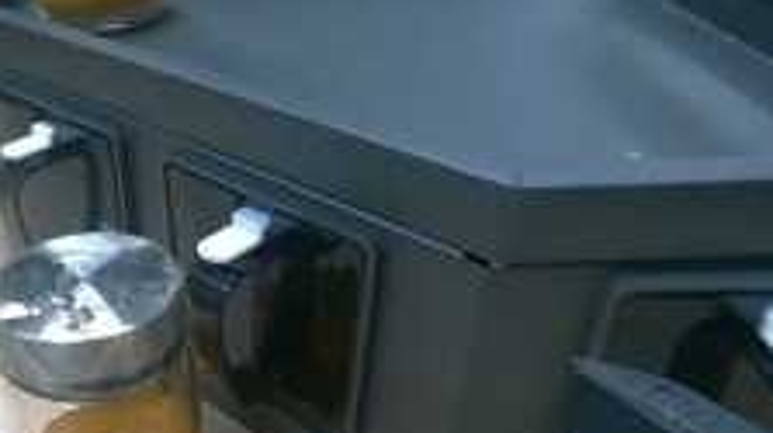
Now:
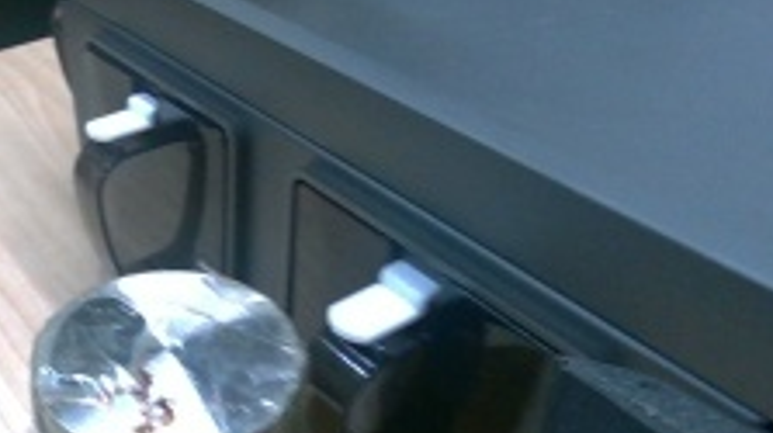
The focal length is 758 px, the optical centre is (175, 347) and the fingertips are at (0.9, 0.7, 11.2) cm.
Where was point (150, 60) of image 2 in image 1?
[45, 95]
